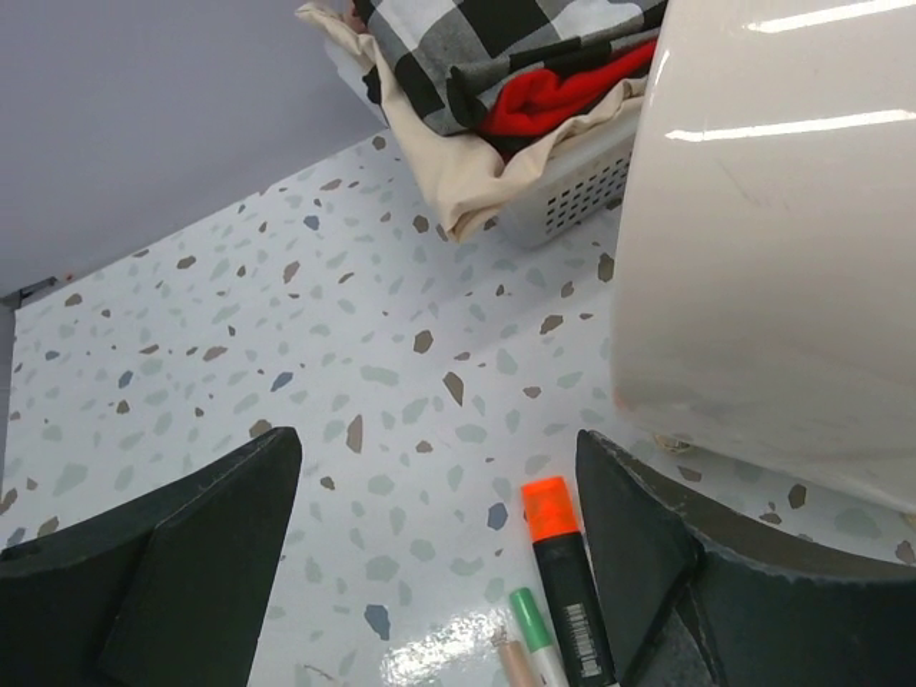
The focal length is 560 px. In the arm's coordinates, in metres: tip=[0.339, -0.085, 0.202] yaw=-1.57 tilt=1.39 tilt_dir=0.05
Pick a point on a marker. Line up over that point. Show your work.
Marker: at (558, 540)
Spot straight below the gripper: (535, 564)
Offset right in the picture ≈ 0.014 m
Offset up in the picture ≈ 0.011 m
Picture right, in the arm's axes = (cos(yaw), sin(yaw)) = (cos(-1.57), sin(-1.57)) = (0.001, -1.000)
Picture up, in the arm's axes = (-sin(yaw), cos(yaw)) = (1.000, 0.001)
Move = offset right × picture right + offset up × picture up = 0.014 × (0.001, -1.000) + 0.011 × (1.000, 0.001) = (0.011, -0.014) m
New position = tip + move = (0.339, -0.085) + (0.011, -0.014) = (0.350, -0.099) m
Length of the move = √(0.011² + (-0.014)²) = 0.018 m
Lined up already (within 0.02 m)? 0.018 < 0.02, so yes
